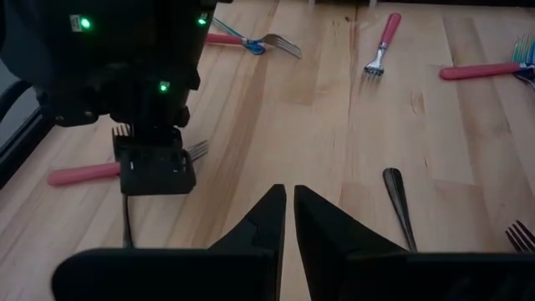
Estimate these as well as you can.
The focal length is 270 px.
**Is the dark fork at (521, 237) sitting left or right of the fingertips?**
right

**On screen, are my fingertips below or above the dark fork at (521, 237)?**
above

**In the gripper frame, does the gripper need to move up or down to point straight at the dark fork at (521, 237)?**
down

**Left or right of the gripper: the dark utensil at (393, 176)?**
right

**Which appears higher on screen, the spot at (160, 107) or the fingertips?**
the spot at (160, 107)

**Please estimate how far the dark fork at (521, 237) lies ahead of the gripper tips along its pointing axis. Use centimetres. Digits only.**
10.4

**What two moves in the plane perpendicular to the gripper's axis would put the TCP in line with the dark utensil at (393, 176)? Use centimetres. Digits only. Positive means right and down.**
12.1, 6.7

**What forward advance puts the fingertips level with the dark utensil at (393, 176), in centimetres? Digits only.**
16.6

